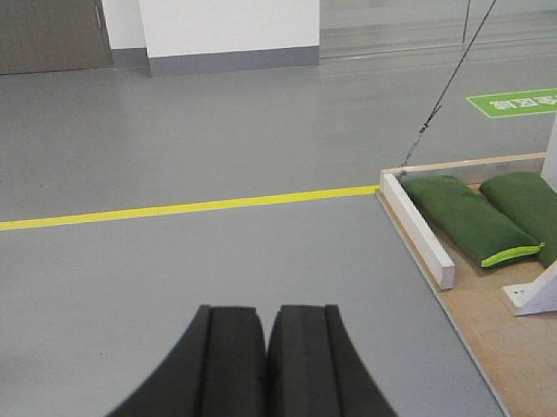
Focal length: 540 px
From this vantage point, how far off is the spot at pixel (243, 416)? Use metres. 0.10
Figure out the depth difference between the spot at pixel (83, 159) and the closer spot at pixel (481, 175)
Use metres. 0.35
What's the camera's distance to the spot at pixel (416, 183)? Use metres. 1.73
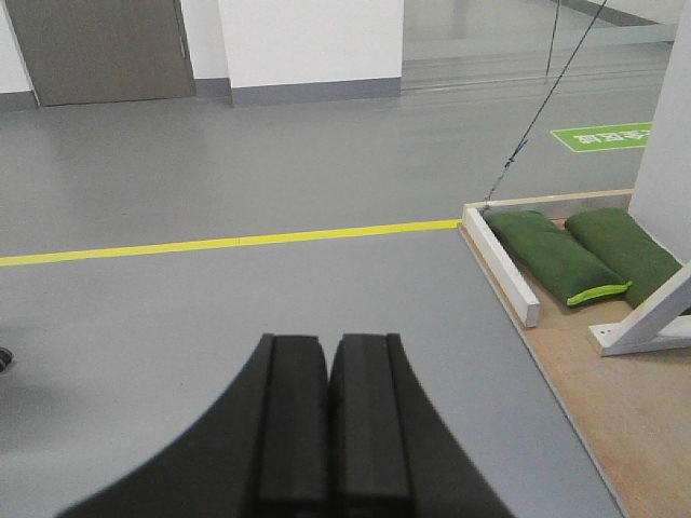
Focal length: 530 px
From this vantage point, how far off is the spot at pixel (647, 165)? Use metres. 1.65
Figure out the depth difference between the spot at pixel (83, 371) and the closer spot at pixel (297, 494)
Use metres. 1.25
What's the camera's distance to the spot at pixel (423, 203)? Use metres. 1.98
